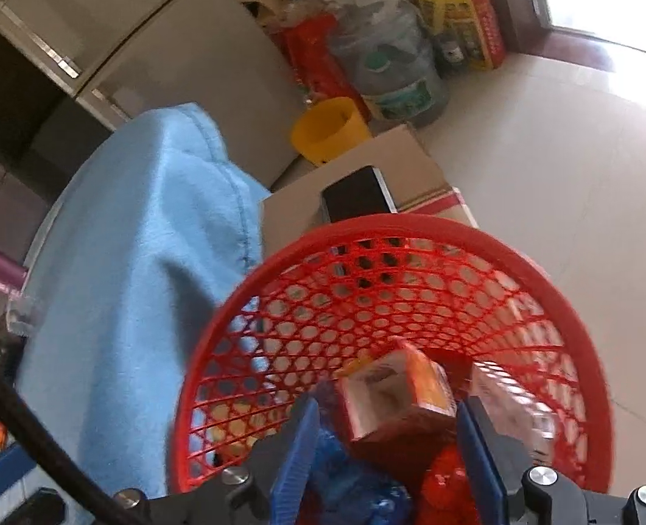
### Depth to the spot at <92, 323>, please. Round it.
10 in

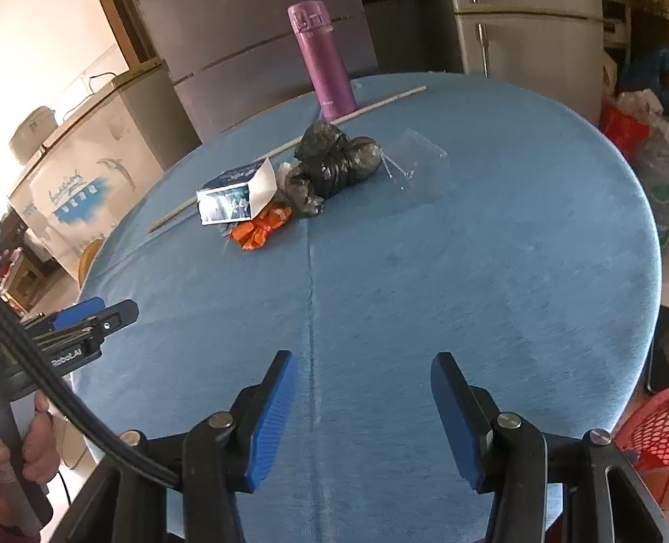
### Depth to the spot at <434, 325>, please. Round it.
9 in

